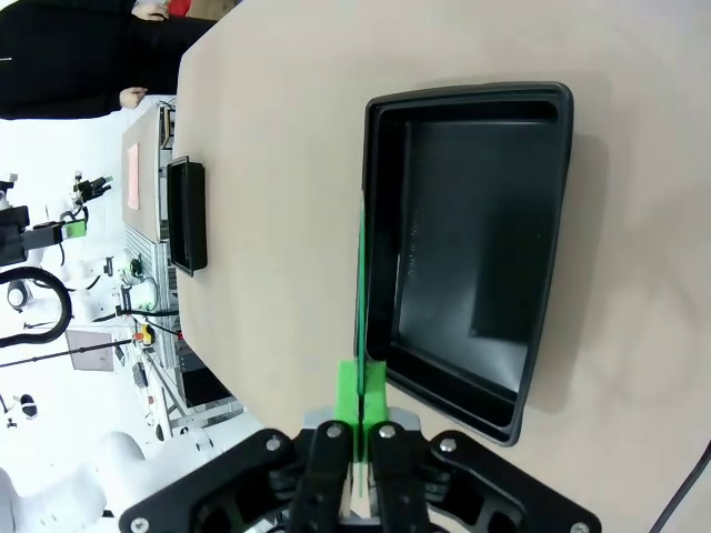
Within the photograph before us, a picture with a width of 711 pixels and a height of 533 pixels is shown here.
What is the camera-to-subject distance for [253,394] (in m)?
0.533

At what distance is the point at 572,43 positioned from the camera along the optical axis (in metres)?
0.167

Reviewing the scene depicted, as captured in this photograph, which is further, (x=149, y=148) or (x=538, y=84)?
(x=149, y=148)

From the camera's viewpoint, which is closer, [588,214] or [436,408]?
[588,214]

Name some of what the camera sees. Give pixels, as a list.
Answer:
- board (361,289)

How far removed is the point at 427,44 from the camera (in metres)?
0.241

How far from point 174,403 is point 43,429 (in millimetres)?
1632

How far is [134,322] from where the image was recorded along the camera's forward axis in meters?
1.988

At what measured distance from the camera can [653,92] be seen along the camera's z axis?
0.140 m

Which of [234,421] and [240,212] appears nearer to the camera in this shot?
[240,212]

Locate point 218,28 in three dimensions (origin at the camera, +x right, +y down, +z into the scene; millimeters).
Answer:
(-214, -388, 509)

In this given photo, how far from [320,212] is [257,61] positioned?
0.229 meters

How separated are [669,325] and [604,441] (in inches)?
3.01

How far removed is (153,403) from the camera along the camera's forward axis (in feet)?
6.053

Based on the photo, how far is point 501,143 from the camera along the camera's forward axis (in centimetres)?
21.2

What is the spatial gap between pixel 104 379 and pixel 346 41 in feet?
10.572

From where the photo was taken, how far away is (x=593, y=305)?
0.605 feet

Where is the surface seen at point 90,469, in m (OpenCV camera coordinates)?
(-0.506, 0.368, 0.575)
